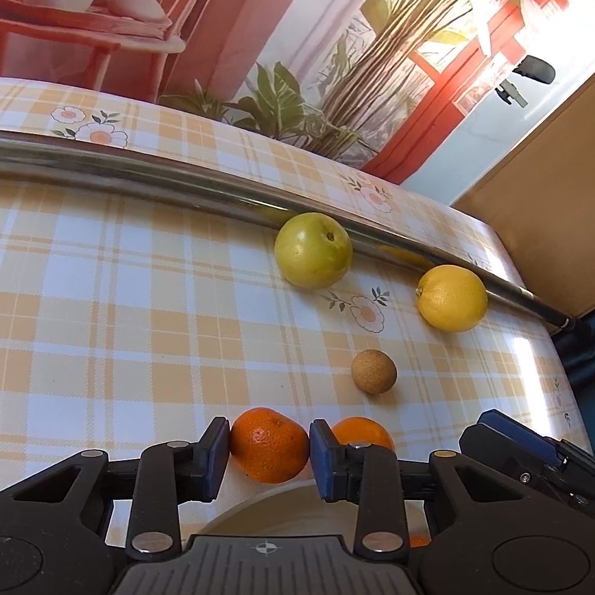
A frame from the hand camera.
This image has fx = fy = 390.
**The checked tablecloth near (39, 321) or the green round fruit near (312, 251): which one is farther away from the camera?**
green round fruit

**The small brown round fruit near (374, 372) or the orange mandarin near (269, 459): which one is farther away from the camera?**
small brown round fruit

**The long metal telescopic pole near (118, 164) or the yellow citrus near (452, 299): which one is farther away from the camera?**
yellow citrus

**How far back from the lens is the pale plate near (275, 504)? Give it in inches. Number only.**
5.6

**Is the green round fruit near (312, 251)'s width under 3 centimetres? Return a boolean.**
False

